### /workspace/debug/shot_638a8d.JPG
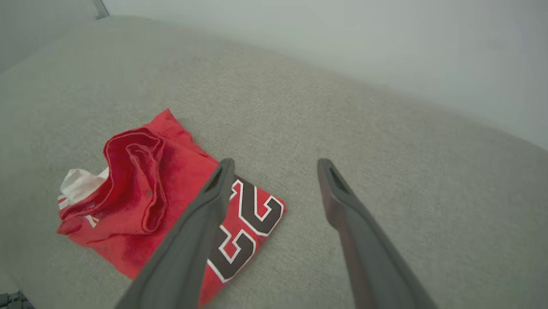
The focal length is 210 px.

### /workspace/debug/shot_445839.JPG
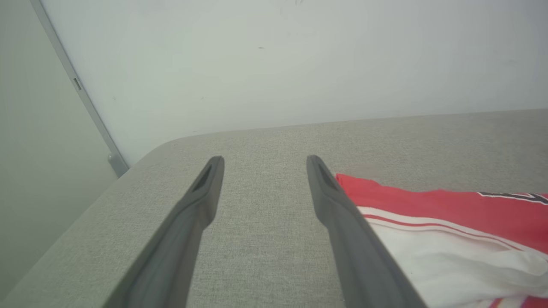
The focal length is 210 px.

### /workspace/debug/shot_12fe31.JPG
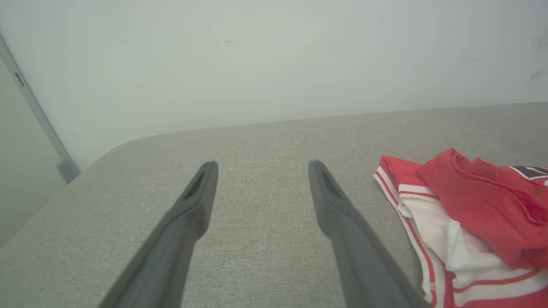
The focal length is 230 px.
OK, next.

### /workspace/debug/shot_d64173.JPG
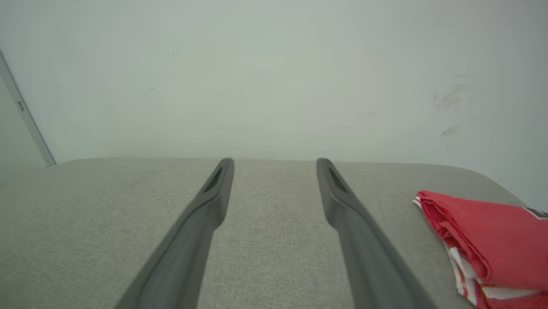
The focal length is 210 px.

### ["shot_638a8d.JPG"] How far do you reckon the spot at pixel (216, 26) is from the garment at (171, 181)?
Around 59 centimetres, point to point.

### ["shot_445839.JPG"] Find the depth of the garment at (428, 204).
Its depth is about 22 centimetres.

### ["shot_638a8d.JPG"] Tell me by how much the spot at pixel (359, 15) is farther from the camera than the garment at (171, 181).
My estimate is 22 centimetres.

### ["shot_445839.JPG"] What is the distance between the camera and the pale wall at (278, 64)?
That's 59 centimetres.

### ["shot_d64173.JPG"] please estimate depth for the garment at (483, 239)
Around 20 centimetres.

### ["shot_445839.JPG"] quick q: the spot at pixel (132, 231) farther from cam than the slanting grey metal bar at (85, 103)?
no

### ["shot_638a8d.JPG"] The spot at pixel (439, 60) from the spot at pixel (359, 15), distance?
Roughly 19 centimetres.

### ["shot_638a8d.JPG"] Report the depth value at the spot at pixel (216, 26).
Roughly 64 centimetres.

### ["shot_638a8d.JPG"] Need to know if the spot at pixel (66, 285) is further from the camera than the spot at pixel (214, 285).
yes

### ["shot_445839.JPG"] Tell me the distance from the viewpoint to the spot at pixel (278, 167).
34 centimetres or so.

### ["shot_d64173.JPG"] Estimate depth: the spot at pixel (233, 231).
Roughly 28 centimetres from the viewpoint.

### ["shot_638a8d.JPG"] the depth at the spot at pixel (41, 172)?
It's 27 centimetres away.

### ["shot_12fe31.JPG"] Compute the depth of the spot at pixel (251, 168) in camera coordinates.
About 34 centimetres.

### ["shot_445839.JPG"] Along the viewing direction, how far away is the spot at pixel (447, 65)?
54 centimetres from the camera.

